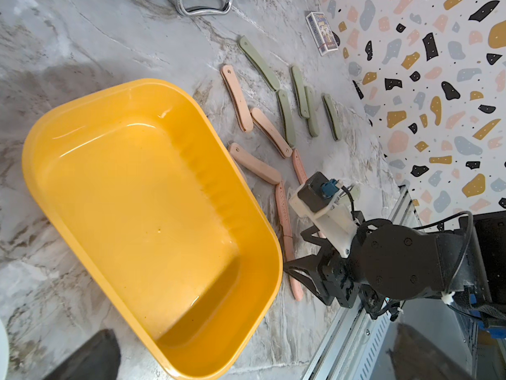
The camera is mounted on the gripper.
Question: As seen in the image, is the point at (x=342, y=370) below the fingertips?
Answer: Yes.

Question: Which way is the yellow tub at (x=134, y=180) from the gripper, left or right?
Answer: I'm going with left.

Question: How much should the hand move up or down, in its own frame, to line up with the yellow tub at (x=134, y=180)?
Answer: It's 4.0 centimeters down.

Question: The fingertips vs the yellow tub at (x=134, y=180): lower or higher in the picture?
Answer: The fingertips are lower in the picture.

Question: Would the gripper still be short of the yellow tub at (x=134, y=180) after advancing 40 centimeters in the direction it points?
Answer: No

